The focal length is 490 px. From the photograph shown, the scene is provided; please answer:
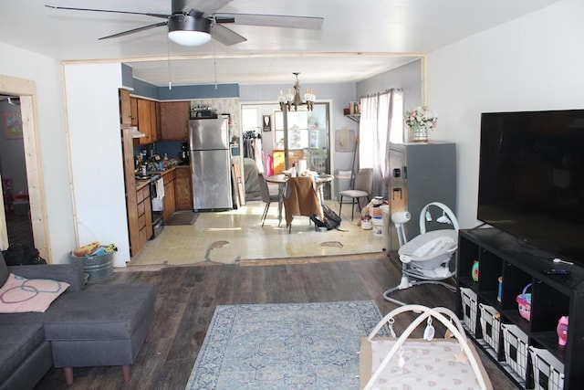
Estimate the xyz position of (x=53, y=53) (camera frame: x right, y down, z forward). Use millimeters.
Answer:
(-2306, -1367, 4711)

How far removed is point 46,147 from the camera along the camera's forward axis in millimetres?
4855

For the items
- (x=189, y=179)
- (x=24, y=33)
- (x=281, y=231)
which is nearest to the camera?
(x=24, y=33)

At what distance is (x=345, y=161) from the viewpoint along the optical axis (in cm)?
948

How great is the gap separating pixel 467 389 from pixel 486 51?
2993mm

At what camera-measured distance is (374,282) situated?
189 inches

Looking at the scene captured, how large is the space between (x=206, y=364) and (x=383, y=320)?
142 centimetres

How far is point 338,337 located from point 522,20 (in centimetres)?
270

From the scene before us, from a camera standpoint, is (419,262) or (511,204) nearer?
(511,204)

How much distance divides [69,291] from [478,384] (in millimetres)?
2759

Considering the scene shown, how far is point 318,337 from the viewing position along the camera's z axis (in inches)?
142

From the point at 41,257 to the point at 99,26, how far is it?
2.44m

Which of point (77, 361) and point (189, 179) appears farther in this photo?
point (189, 179)

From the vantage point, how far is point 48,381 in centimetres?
313

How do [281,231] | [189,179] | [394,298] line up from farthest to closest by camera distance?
[189,179]
[281,231]
[394,298]

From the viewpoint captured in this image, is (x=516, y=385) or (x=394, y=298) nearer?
(x=516, y=385)

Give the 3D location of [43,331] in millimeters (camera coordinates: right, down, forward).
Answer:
(-1521, 831, 2980)

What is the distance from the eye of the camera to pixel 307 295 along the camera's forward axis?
451 centimetres

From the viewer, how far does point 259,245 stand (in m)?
6.36

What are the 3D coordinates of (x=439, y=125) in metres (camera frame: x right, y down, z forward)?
(1.60, -0.75, 5.28)

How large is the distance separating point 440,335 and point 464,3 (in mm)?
2289

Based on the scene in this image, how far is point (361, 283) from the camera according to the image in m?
4.79

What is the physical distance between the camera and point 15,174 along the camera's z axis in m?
8.74
